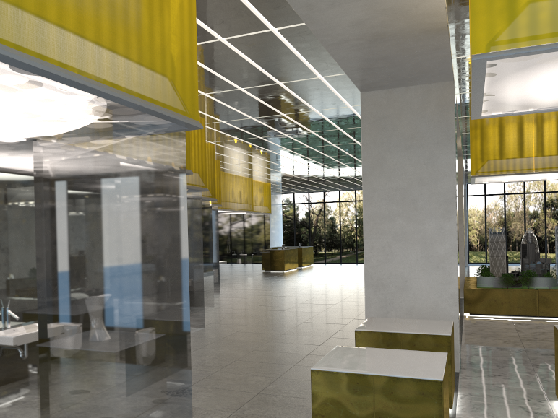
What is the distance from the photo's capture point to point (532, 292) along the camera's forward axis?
788 inches

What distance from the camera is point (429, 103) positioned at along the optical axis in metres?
12.8

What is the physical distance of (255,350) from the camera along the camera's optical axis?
46.2 feet

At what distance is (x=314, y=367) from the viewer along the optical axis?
707 cm

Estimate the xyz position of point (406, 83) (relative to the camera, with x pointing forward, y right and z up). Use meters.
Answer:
(12.60, 2.25, 2.30)

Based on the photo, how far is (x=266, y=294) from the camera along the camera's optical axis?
89.3 ft

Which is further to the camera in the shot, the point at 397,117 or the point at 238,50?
the point at 397,117

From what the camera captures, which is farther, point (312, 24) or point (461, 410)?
point (461, 410)

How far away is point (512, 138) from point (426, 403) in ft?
48.1

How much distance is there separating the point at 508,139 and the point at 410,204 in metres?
8.36

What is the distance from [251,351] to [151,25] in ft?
30.9

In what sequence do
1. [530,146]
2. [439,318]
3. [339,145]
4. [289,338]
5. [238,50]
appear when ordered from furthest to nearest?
[339,145] > [530,146] > [289,338] > [439,318] > [238,50]

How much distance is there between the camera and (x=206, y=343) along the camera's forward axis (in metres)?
14.9

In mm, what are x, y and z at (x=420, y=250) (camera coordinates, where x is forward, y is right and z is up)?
(12721, 2550, -813)

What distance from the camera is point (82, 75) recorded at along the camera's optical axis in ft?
15.6

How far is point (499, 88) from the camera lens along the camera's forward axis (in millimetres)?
7580

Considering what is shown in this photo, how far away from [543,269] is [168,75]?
59.6 ft

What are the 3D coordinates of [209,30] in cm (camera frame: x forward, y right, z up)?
(1016, -112, 287)

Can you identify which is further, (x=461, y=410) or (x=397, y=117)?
(x=397, y=117)

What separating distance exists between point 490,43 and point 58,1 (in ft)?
12.3

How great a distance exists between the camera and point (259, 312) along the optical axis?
68.2 feet

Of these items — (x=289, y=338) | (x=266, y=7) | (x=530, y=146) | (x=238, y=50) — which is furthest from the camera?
(x=530, y=146)

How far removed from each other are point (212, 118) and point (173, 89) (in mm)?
11174
